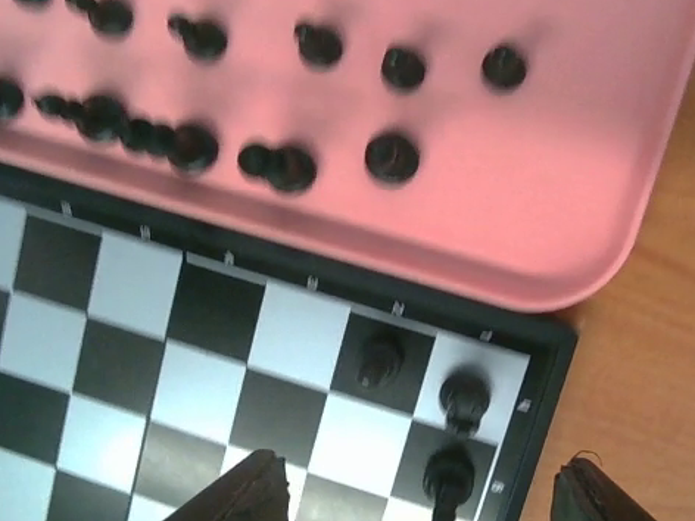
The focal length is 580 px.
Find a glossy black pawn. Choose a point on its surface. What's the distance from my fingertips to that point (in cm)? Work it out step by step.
Where the fingertips would meet: pixel (425, 487), depth: about 9.5 cm
Glossy black pawn: pixel (393, 158), depth: about 19.7 cm
Forward = object depth - fingertip depth = 19.7 - 9.5 = 10.2 cm
Right of the fingertips: about -1.0 cm
Down from the fingertips: about -7.7 cm
Distance = sqrt(forward^2 + right^2 + down^2) = sqrt(10.2^2 + (-1.0)^2 + (-7.7)^2) = 12.8 cm
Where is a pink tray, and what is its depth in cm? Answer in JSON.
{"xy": [521, 209], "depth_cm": 20.7}
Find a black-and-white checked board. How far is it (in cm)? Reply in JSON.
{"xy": [121, 364], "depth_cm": 21.6}
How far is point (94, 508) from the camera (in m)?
0.224
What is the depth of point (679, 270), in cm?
20.7
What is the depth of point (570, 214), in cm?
20.6
